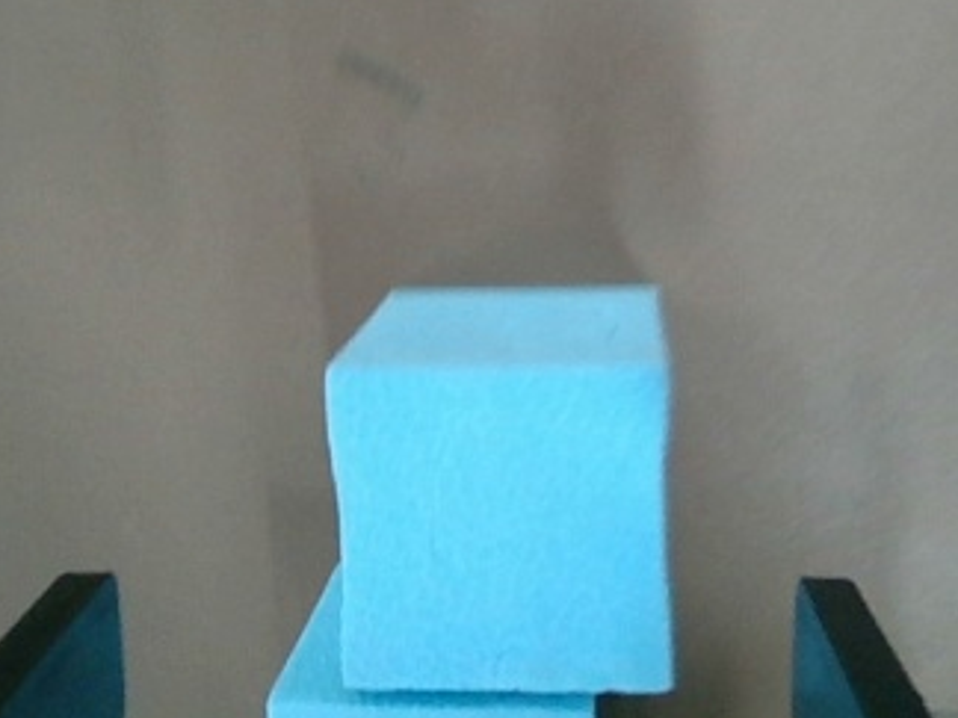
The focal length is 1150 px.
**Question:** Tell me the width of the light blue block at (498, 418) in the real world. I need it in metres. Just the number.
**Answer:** 0.056

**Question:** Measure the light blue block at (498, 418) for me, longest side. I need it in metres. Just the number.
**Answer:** 0.078

